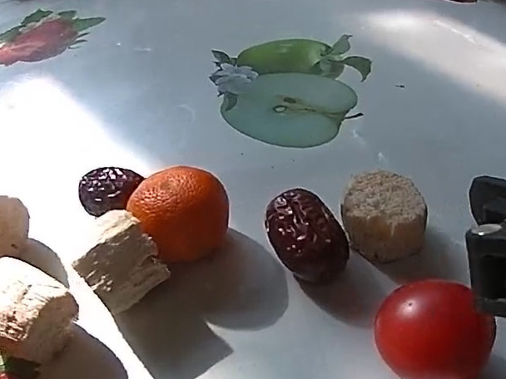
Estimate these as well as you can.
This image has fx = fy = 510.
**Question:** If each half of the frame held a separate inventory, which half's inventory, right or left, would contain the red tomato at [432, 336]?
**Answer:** Right.

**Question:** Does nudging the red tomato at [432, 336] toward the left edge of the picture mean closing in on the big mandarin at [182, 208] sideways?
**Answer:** Yes.

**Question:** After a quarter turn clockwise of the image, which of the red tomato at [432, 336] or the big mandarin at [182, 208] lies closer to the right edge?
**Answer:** The big mandarin.

